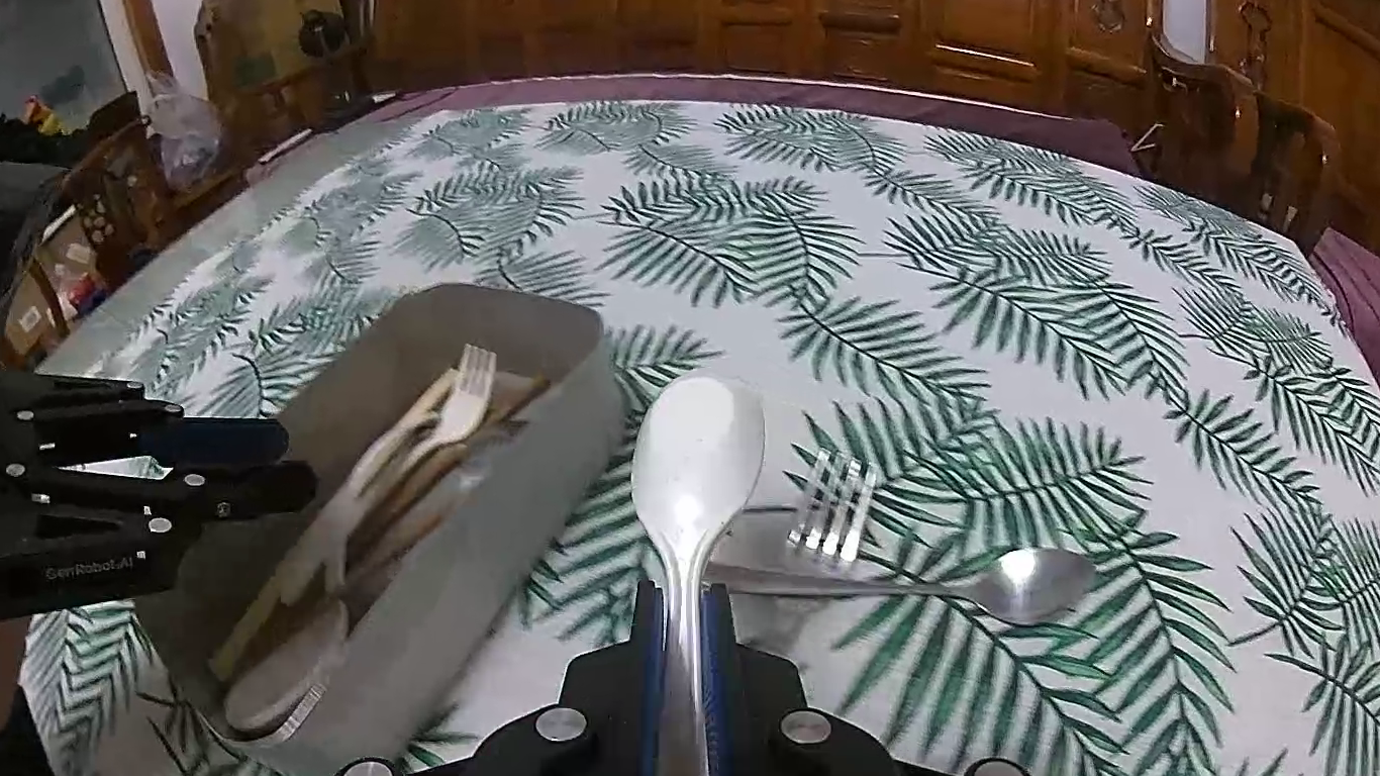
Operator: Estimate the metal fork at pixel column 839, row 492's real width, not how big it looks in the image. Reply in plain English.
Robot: About 1.0 inches.
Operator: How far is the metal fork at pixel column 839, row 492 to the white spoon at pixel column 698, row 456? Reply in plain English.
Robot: approx 4.6 inches
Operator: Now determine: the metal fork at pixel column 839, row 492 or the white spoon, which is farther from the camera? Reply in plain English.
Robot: It's the metal fork.
